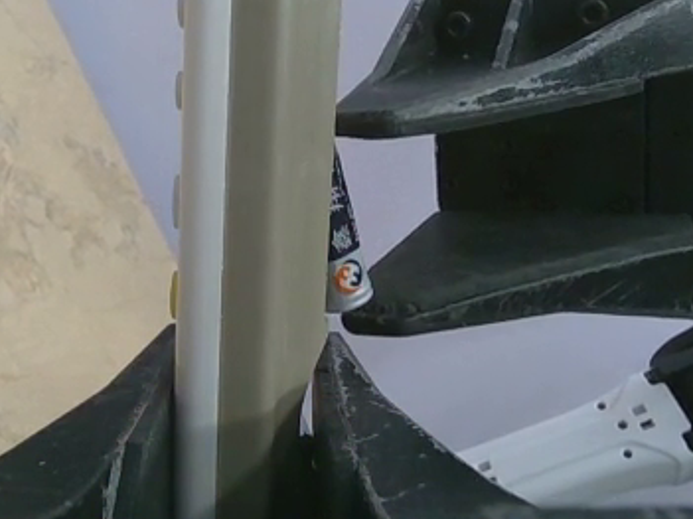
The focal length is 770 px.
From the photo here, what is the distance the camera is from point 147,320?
25.93 inches

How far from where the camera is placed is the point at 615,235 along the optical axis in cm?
15.8

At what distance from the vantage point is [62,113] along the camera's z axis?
0.673m

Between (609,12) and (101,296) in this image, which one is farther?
(101,296)

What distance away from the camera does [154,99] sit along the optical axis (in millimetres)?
802

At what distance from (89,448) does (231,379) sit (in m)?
0.022

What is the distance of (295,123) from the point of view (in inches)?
4.03

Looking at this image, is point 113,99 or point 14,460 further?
point 113,99

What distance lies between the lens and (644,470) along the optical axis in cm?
49.1

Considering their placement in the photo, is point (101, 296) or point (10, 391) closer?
point (10, 391)

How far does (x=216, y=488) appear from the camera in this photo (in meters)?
0.104

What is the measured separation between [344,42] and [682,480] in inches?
19.80

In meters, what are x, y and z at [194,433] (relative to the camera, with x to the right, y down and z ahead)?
(-0.021, 0.023, 0.104)

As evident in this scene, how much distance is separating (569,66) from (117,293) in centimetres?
54.4

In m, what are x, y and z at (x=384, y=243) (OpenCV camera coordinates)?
(0.038, -0.017, 0.801)

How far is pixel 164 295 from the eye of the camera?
721mm

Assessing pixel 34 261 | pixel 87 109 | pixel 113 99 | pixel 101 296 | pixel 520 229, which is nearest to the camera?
pixel 520 229

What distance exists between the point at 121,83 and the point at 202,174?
76.0 centimetres

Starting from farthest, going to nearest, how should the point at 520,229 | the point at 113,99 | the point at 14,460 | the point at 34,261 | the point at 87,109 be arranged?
the point at 113,99 → the point at 87,109 → the point at 34,261 → the point at 520,229 → the point at 14,460

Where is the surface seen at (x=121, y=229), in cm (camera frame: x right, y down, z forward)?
(-20.5, -2.7, 68.9)

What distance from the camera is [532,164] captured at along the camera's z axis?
19.1 cm

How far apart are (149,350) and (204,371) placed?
0.027 metres

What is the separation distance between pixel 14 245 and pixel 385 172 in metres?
0.395
